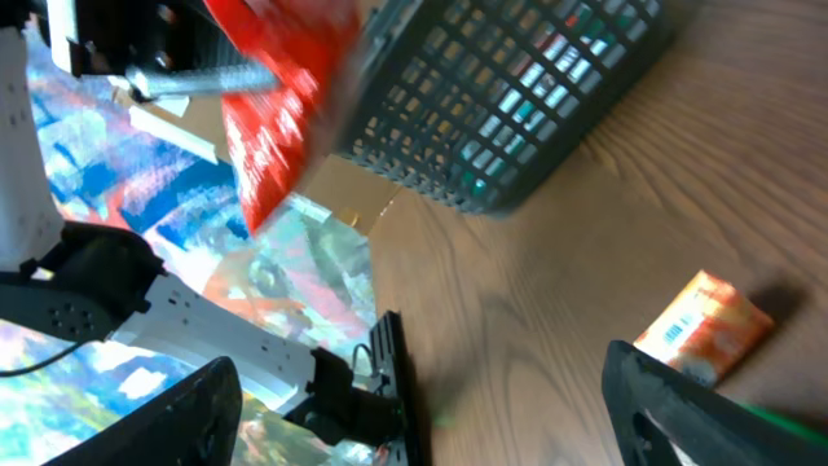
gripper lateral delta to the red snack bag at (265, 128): Left by 6.6 cm.
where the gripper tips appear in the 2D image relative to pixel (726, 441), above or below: Above.
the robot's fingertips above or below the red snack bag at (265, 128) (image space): Below.
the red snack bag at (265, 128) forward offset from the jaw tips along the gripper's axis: 12.0 cm.
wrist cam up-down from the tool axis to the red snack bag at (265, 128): Up by 3.4 cm.
